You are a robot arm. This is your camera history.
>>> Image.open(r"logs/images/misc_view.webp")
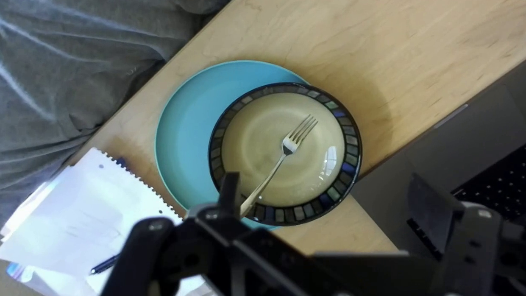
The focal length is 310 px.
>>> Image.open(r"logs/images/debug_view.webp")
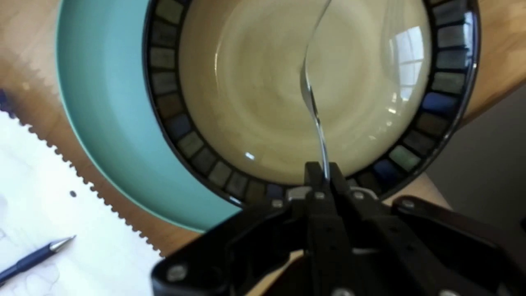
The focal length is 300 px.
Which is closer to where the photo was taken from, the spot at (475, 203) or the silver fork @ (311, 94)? Of the silver fork @ (311, 94) and the spot at (475, 203), the one nearer the lens is the silver fork @ (311, 94).
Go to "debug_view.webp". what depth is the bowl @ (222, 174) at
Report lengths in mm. The distance from the camera to the bowl @ (222, 174) is 209 millimetres.
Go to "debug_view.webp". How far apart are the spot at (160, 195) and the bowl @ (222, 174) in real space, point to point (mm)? distance from the spot at (160, 195) to the bowl @ (222, 174) is roughly 82 millimetres
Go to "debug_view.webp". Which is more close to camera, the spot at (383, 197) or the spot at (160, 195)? Looking at the spot at (383, 197) and the spot at (160, 195), the camera sits closer to the spot at (383, 197).
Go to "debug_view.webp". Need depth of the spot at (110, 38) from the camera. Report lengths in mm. Measured from the camera, the spot at (110, 38) is 224 millimetres away.
